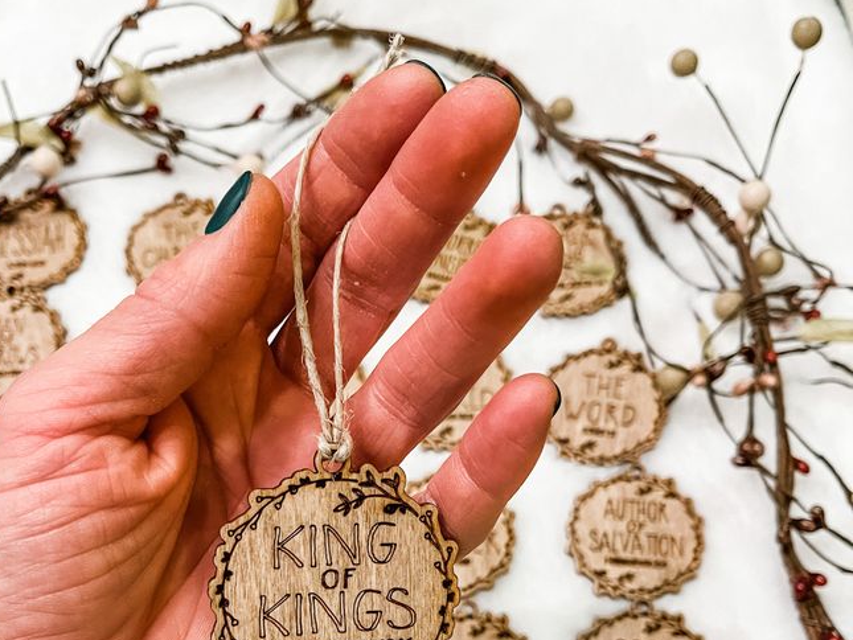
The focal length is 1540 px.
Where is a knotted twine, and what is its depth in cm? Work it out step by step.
Pixel: (324, 407)
Endpoints: (324, 463), (396, 35)
Apparent span = sqrt((396 - 324)^2 + (463 - 35)^2) = 434 px
Real span ≈ 11.4 cm
Depth = focal length * real span / apparent span = 1540 * 11.4 / 434 = 40.5 cm
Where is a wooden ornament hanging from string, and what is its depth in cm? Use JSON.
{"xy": [332, 562], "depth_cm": 39.3}
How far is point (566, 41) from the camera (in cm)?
57.4
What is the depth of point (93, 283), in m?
0.55
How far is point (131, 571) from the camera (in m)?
0.41
